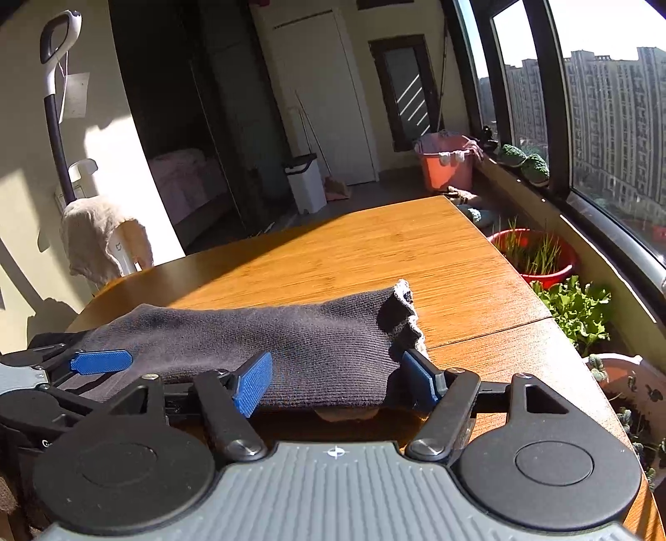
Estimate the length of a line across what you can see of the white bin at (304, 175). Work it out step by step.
Real size ≈ 23.2 cm
Edges: (290, 188), (322, 180)
Size in the image = sqrt((322 - 290)^2 + (188 - 180)^2) = 33 px
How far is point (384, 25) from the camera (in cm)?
175.9
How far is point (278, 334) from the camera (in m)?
0.186
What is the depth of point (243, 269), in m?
0.351
